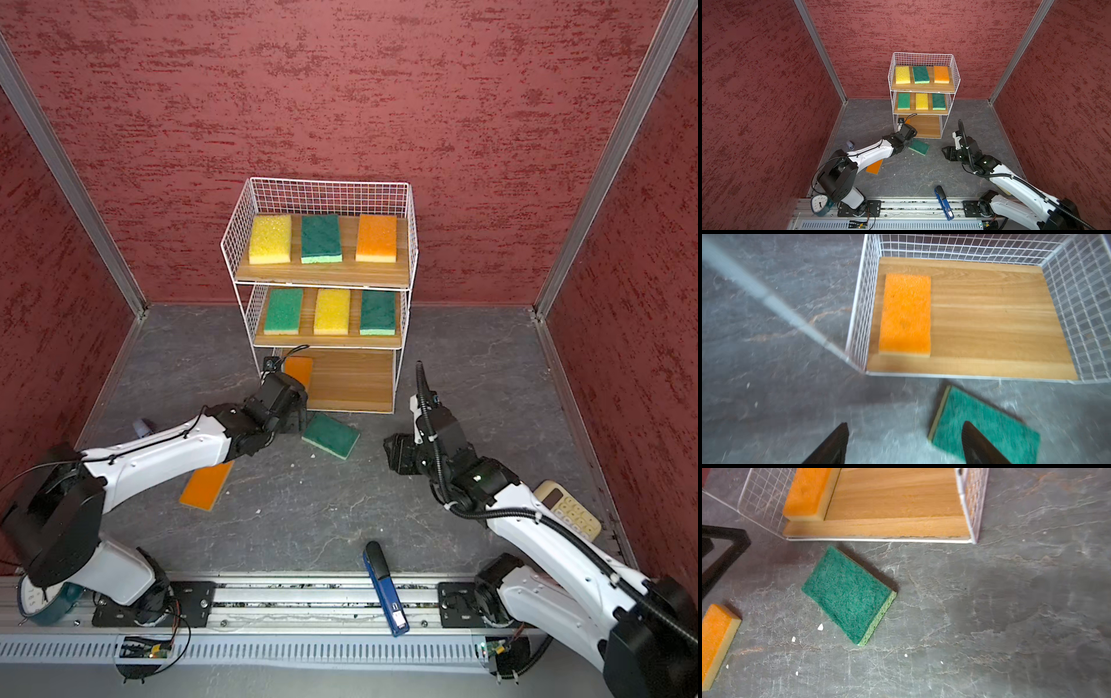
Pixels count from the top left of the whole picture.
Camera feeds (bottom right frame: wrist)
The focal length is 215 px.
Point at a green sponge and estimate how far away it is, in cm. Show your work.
Location: (848, 594)
Opposite edges: (830, 619), (866, 570)
Size in the image = √((866 − 830)² + (619 − 570)²) = 61 px
True size ≈ 6.9 cm
Distance from the camera = focal length × true size ÷ size in the image = 215 × 6.9 ÷ 61 = 24.3 cm
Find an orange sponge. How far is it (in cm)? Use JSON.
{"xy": [708, 646], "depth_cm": 34.2}
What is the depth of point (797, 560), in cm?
33.7
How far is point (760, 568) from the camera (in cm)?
37.1
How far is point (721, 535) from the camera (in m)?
0.19
